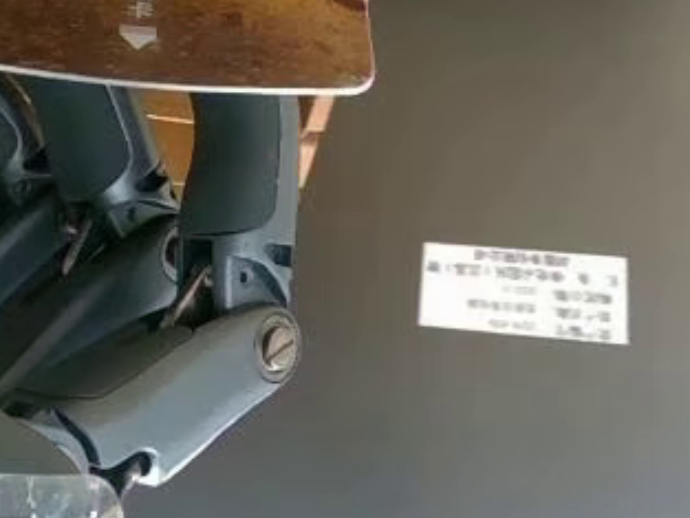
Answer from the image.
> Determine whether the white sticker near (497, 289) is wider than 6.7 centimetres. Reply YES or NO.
NO
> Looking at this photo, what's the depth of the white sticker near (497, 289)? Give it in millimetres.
315 millimetres
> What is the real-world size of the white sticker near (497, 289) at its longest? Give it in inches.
2.6 inches
